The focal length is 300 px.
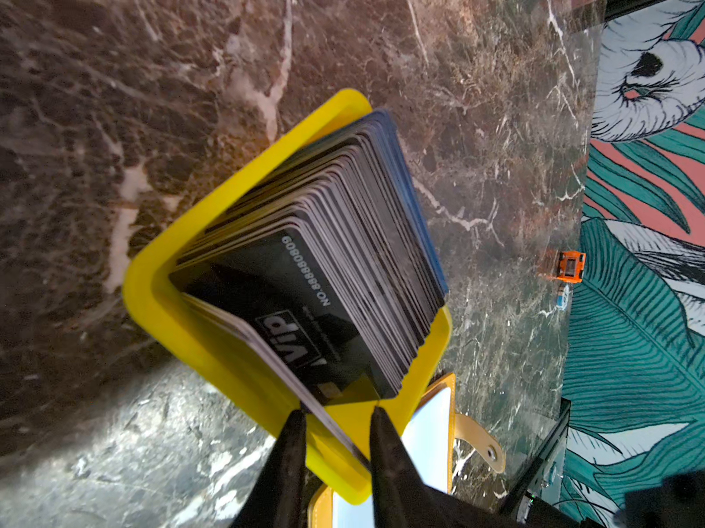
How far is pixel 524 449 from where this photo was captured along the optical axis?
458 millimetres

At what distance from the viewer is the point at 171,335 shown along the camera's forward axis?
70mm

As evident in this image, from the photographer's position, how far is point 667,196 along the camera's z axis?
547mm

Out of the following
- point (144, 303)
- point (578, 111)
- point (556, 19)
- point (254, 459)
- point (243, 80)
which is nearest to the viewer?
point (144, 303)

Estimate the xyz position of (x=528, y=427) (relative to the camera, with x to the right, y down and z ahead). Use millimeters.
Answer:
(256, 225, 460)

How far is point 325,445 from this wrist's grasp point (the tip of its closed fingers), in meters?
0.030

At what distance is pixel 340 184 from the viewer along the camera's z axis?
0.093 metres

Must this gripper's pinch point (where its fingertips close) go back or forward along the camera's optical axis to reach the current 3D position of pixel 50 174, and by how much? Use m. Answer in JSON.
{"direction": "back", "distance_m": 0.017}

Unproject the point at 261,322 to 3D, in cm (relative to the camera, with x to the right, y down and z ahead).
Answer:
(-3.3, 2.0, 10.7)

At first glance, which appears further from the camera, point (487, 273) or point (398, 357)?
point (487, 273)

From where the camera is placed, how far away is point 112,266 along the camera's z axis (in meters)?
0.091

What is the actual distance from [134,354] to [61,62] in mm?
85

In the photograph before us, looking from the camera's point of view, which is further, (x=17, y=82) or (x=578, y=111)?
(x=578, y=111)

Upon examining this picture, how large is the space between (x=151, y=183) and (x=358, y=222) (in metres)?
0.071

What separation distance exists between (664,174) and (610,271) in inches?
6.89

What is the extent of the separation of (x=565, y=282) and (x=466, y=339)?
1.093 feet

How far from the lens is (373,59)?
16.0 cm

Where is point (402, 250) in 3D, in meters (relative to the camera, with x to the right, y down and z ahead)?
(0.019, -0.005, 0.119)

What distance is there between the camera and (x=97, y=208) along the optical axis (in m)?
0.086

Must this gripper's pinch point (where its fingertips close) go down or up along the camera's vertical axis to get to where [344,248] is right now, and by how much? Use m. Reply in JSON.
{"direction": "up", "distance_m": 0.053}

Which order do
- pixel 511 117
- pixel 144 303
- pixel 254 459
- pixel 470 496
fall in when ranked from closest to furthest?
pixel 144 303 → pixel 254 459 → pixel 511 117 → pixel 470 496

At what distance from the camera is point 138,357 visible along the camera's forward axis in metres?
0.099

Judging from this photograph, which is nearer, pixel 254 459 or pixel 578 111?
pixel 254 459

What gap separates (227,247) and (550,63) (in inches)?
17.47

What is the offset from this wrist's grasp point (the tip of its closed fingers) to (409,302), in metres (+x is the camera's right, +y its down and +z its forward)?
(0.030, -0.033, 0.030)

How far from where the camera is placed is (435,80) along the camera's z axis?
20.3cm
